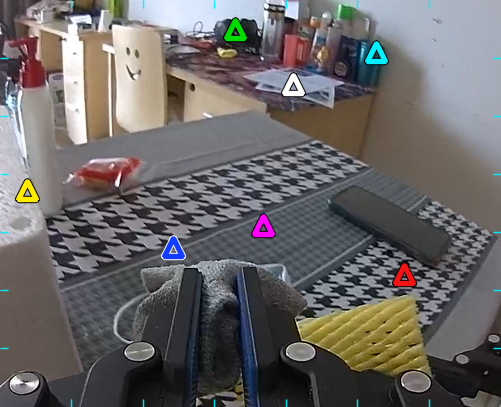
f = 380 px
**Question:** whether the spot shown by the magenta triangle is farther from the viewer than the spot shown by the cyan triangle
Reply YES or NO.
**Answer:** NO.

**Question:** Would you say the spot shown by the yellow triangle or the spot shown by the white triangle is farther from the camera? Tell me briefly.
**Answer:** That would be the spot shown by the white triangle.

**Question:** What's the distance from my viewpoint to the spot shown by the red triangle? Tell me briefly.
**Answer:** Roughly 387 mm.

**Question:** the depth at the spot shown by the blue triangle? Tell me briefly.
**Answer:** Estimated at 378 mm.

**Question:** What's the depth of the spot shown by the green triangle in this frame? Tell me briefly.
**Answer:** The spot shown by the green triangle sits about 1350 mm away.

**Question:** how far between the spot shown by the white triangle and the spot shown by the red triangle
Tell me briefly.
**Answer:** 764 mm

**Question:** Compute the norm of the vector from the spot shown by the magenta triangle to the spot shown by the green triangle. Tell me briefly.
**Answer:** Estimated: 1154 mm.

